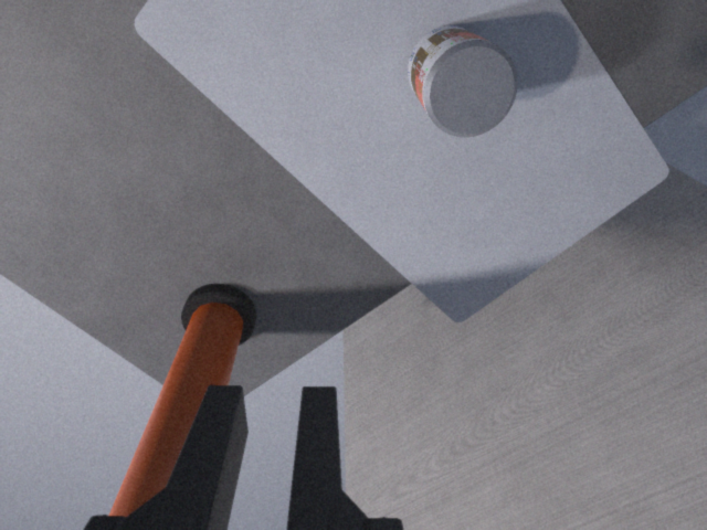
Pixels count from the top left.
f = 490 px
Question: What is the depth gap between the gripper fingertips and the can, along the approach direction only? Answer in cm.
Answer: 29.9

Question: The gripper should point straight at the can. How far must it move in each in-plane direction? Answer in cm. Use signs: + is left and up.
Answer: -10.8, 3.1

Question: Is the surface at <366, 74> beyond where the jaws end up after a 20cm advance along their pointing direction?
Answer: Yep

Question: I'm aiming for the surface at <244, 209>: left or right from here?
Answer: left

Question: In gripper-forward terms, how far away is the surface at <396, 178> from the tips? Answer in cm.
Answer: 40.7

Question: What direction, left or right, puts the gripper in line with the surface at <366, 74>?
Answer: right

